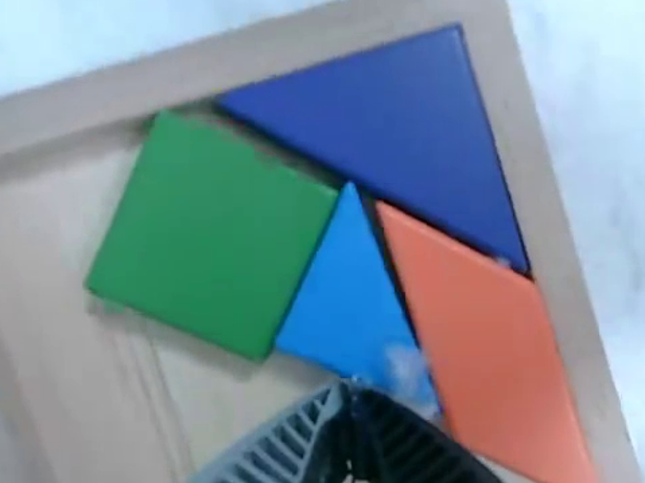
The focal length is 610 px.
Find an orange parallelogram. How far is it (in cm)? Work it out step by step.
Position in the image: (493, 359)
Endpoints: (432, 375), (554, 335)
Apparent size = √((554 - 432)² + (375 - 335)²) = 128 px
Actual size ≈ 2.3 cm
Depth = focal length × actual size / apparent size = 610 × 2.3 / 128 = 11.0 cm
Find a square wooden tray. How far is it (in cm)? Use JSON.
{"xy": [548, 238], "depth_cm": 11.0}
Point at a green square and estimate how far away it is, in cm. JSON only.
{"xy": [208, 238], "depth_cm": 10.7}
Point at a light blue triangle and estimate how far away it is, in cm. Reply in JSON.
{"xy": [352, 304], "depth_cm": 10.9}
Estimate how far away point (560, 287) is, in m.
0.111
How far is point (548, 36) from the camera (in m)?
0.110
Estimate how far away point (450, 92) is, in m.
0.105
